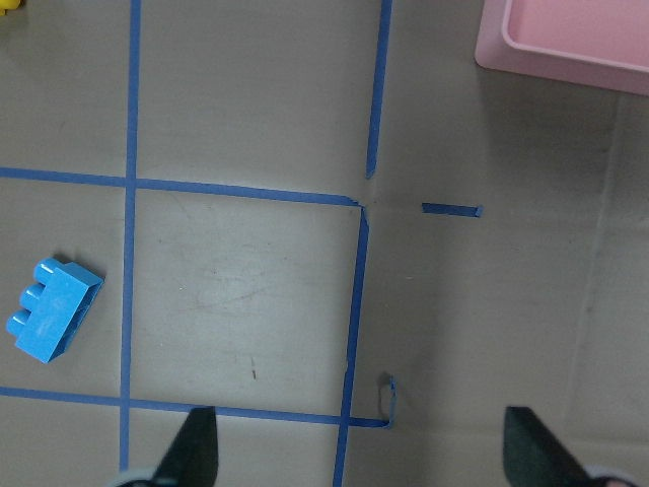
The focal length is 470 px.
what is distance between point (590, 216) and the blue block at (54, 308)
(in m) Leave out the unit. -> 0.550
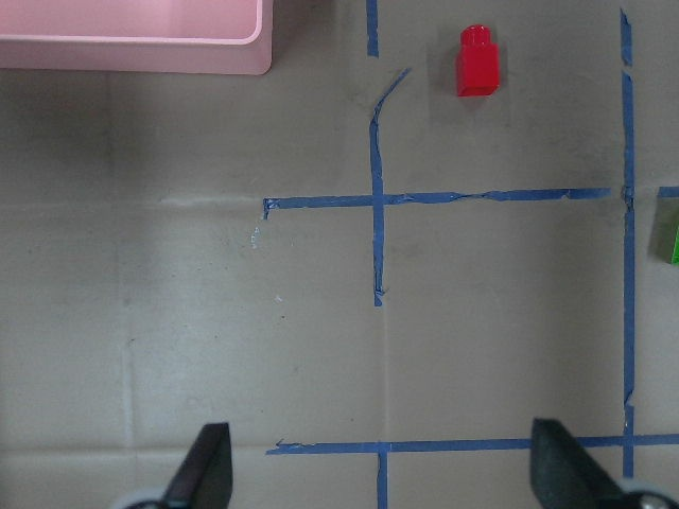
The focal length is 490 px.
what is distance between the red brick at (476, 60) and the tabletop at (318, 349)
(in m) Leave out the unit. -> 0.304
